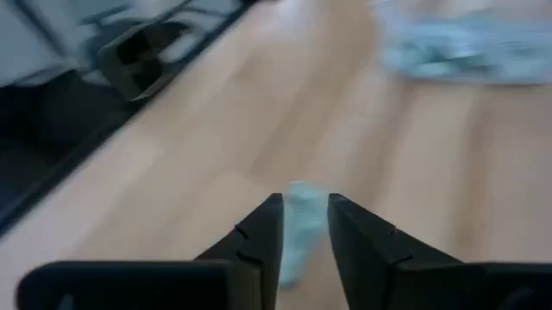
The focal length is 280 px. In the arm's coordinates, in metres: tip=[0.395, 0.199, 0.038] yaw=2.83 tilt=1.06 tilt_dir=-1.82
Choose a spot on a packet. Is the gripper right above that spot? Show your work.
Packet: at (300, 215)
Where the gripper would land: (306, 247)
Error right in the picture ≈ -0.002 m
Error up in the picture ≈ 0.017 m
Picture right, in the arm's axes = (cos(yaw), sin(yaw)) = (cos(2.83), sin(2.83)) = (-0.952, 0.307)
Picture up, in the arm's axes = (-sin(yaw), cos(yaw)) = (-0.307, -0.952)
Move = error right × picture right + error up × picture up = -0.002 × (-0.952, 0.307) + 0.017 × (-0.307, -0.952) = (-0.003, -0.017) m
New position = tip + move = (0.395, 0.199) + (-0.003, -0.017) = (0.392, 0.182) m
Distance to move = √((-0.003)² + (-0.017)²) = 0.017 m
Lined up (within 0.02 m)? 0.017 < 0.02, so yes
